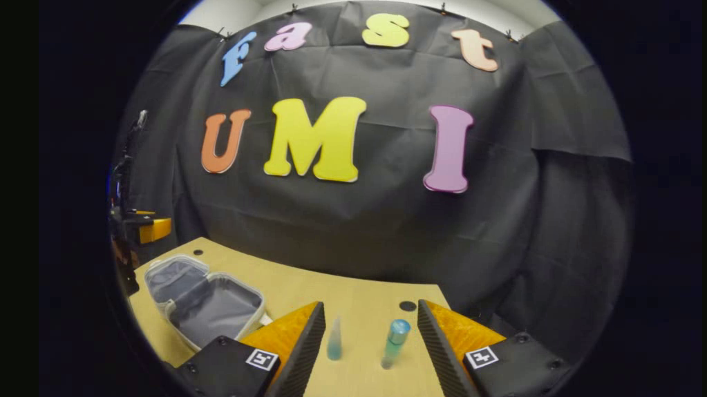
Between the surface at 373,159 and the surface at 294,227, the distance is 15.2 inches.
From where the picture was taken, the surface at 389,121 is about 26.9 inches away.
The depth of the surface at 373,159 is 27.3 inches.
As the crow flies, the surface at 495,234 to the surface at 389,121 is 23.8 inches.
The camera depth at the surface at 294,227 is 29.9 inches.
The z-distance from the camera to the surface at 390,141 is 26.8 inches.
Relative to the camera, the surface at 283,350 sits at a depth of 2.8 inches.
